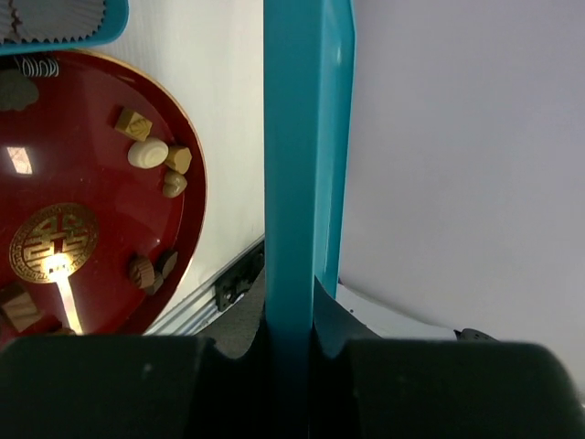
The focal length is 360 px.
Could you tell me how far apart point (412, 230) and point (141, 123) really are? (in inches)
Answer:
24.8
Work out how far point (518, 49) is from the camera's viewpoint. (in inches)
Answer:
21.6
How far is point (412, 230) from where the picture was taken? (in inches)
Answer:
30.8
